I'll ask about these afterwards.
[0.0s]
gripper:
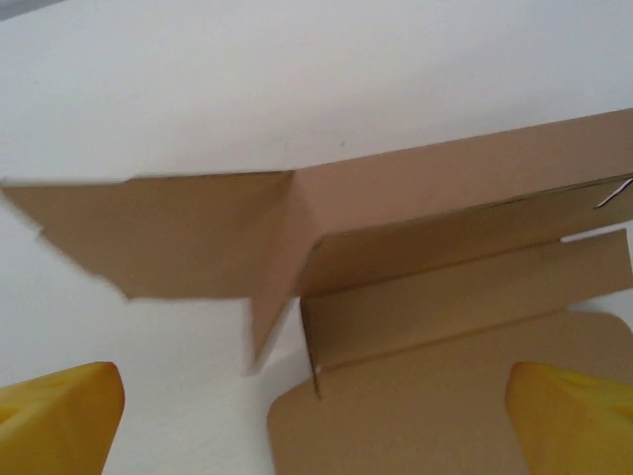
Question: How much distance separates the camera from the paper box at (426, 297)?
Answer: About 225 mm.

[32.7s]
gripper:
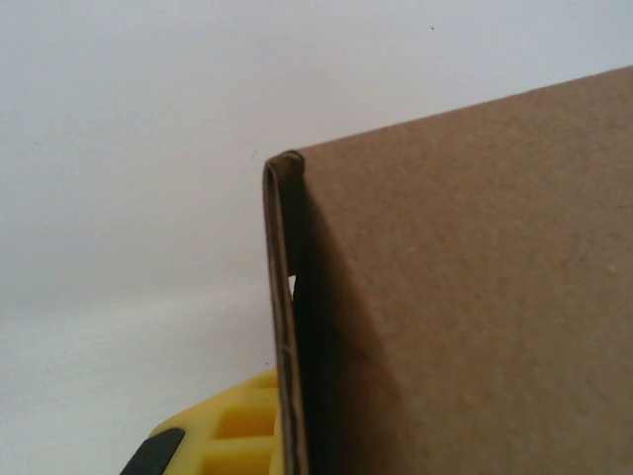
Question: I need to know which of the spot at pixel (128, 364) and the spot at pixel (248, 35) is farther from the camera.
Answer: The spot at pixel (248, 35).

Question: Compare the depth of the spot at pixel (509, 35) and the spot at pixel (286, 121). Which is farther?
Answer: The spot at pixel (509, 35).

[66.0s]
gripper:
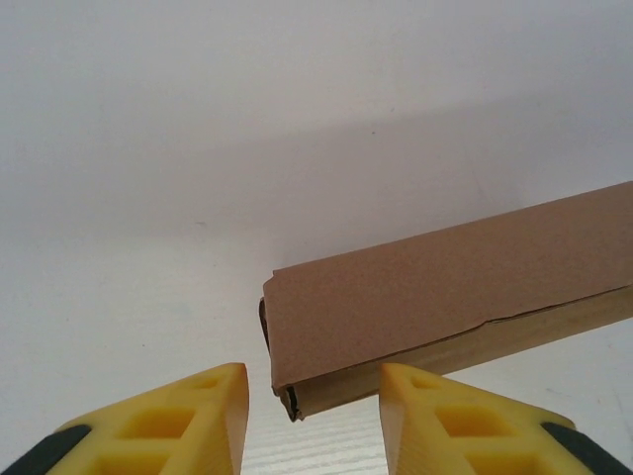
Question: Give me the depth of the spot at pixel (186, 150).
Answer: About 229 mm.

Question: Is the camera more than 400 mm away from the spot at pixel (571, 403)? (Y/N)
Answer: N.

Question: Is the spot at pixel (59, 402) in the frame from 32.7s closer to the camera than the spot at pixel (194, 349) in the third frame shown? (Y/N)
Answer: Y.

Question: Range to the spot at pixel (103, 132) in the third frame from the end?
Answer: About 282 mm.

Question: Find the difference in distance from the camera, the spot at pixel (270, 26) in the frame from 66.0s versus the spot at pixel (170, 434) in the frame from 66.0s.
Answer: About 163 mm.

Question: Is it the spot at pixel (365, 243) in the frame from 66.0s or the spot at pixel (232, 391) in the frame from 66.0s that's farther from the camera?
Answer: The spot at pixel (365, 243) in the frame from 66.0s.

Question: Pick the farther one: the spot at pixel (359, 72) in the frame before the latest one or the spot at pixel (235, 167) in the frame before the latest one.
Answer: The spot at pixel (359, 72) in the frame before the latest one.

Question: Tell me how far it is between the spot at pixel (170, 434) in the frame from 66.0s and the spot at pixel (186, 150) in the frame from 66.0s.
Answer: About 186 mm.

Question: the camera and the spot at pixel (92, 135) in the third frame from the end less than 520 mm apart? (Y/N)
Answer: Y.

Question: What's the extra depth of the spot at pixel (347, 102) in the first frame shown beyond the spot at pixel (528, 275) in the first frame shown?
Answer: About 58 mm.

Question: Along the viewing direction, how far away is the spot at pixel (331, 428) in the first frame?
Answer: About 206 mm.

